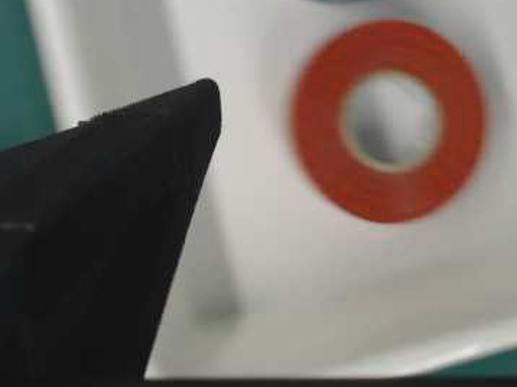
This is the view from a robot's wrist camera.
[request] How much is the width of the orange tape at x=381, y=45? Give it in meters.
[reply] 0.072 meters.
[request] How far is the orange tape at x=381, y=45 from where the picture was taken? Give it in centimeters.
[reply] 33.9 centimeters.
